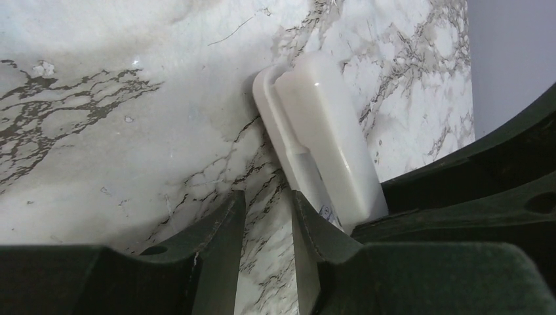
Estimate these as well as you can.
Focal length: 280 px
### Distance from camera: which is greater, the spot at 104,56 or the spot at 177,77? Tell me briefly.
The more distant is the spot at 177,77.

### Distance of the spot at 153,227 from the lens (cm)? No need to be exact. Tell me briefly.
12 centimeters, roughly.

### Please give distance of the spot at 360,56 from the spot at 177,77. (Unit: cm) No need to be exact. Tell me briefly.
About 17 centimeters, straight-line.

